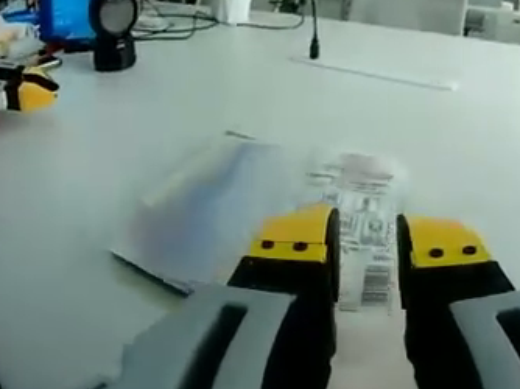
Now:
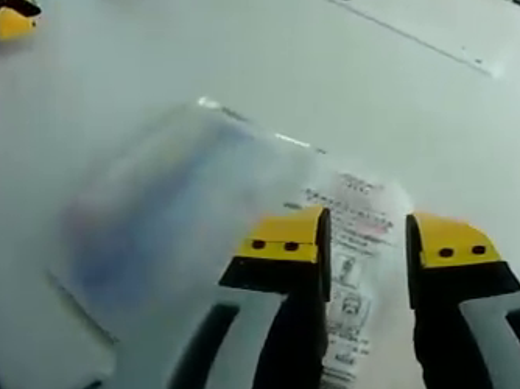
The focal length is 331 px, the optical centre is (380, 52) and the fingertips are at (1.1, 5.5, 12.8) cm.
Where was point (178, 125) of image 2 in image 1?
[209, 148]
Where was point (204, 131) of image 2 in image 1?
[231, 149]
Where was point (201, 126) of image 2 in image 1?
[228, 147]
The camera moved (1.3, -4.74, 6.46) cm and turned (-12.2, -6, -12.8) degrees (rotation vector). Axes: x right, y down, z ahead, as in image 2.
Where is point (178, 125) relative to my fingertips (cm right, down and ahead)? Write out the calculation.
Same point in image 1: (209, 148)
Lens distortion: noticeable, but triangulation still works here
With the camera's turn undone = (209, 148) rotated by (12.2, 6, 12.8) degrees = (246, 40)
Shift in y = 40 - 125 = -85 px
Pixels from centre = 40 - 52 = -12 px
Depth = (focal length · move down - pixels from centre · move ahead) / shift = (331 · (-4.74) - (-12) · 6.46) / (-85) = (-1568.94 - (-77.52)) / (-85) = -1491.42 / (-85) = 17.5 cm
Right of the camera ≈ -12.7 cm
Down from the camera ≈ 4.6 cm
From the fingertips = (right, down, depth) - fingertips = (-12.7, 4.6, 17.5) - (1.1, 5.5, 12.8) = (-13.8, -0.9, 4.7) cm
Would the fingertips close on that exact spot? no
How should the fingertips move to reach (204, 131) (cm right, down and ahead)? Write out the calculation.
Same point in image 1: (231, 149)
Lens distortion: noticeable, but triangulation still works here
With the camera's turn undone = (231, 149) rotated by (12.2, 6, 12.8) degrees = (265, 45)
Shift in y = 45 - 131 = -86 px
Pixels from centre = 45 - 52 = -7 px
Depth = (focal length · move down - pixels from centre · move ahead) / shift = (331 · (-4.74) - (-7) · 6.46) / (-86) = (-1568.94 - (-45.22)) / (-86) = -1523.72 / (-86) = 17.7 cm
Right of the camera ≈ -10.7 cm
Down from the camera ≈ 4.8 cm
From the fingertips = (right, down, depth) - fingertips = (-10.7, 4.8, 17.7) - (1.1, 5.5, 12.8) = (-11.8, -0.7, 4.9) cm
Would the fingertips close on that exact spot? no
